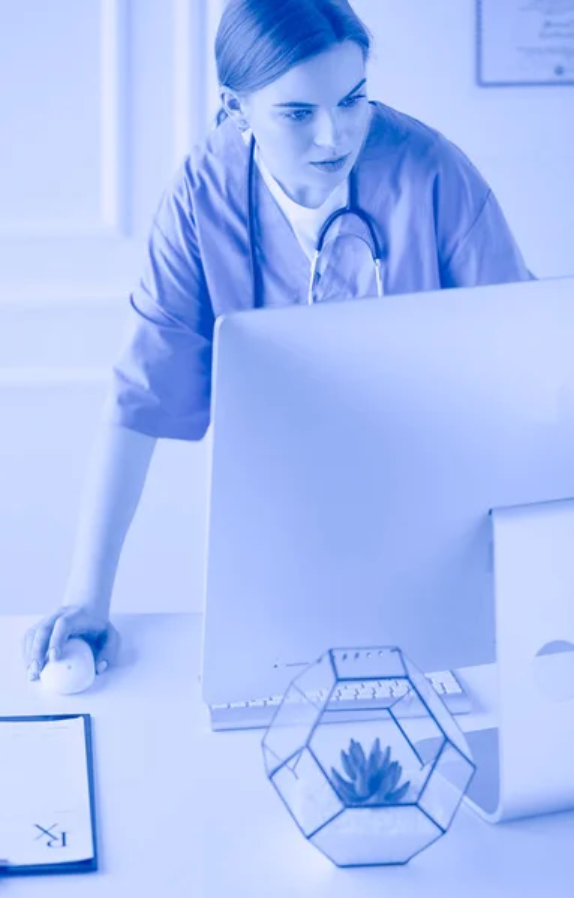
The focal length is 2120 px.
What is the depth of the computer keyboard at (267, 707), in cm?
218.9
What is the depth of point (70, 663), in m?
2.274
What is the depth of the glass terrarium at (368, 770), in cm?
191.2
